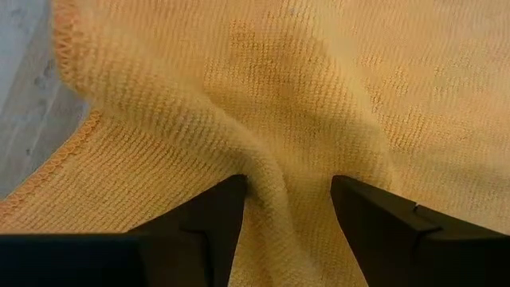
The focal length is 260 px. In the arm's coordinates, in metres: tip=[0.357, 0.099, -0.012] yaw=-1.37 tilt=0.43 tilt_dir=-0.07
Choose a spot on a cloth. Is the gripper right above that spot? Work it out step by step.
Cloth: at (291, 92)
Spot straight below the gripper: (280, 187)
Error right in the picture ≈ 0.004 m
Error up in the picture ≈ 0.039 m
Picture right, in the arm's axes = (cos(yaw), sin(yaw)) = (cos(-1.37), sin(-1.37)) = (0.199, -0.980)
Picture up, in the arm's axes = (-sin(yaw), cos(yaw)) = (0.980, 0.199)
Move = error right × picture right + error up × picture up = 0.004 × (0.199, -0.980) + 0.039 × (0.980, 0.199) = (0.039, 0.004) m
Goal = tip + move = (0.357, 0.099) + (0.039, 0.004) = (0.396, 0.103) m
Distance to move = √(0.039² + 0.004²) = 0.039 m
Lined up (within 0.02 m)? 0.039 ≥ 0.02, so no
